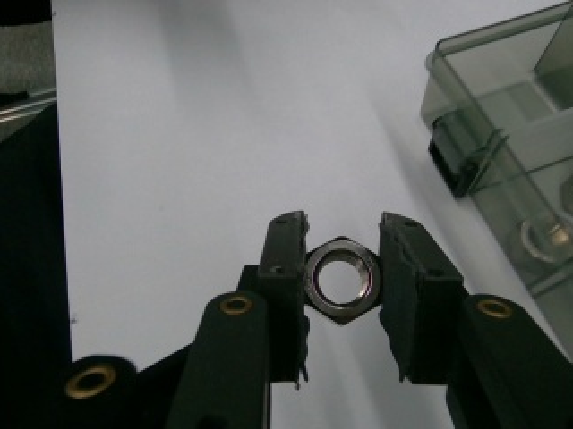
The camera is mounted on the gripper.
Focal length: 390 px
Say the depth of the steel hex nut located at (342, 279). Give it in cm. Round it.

~15 cm

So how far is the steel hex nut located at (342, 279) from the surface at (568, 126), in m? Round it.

~0.10 m

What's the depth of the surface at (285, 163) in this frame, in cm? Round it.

~18 cm

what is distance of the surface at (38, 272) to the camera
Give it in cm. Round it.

~26 cm

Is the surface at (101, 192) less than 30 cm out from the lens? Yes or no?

Yes

